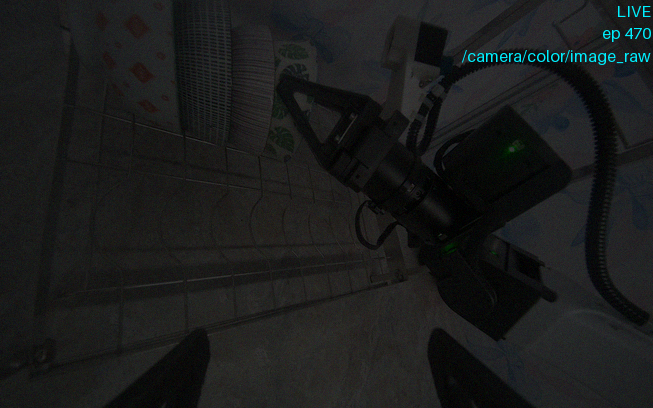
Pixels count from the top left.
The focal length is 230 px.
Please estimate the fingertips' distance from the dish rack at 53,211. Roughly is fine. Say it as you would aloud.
nine inches

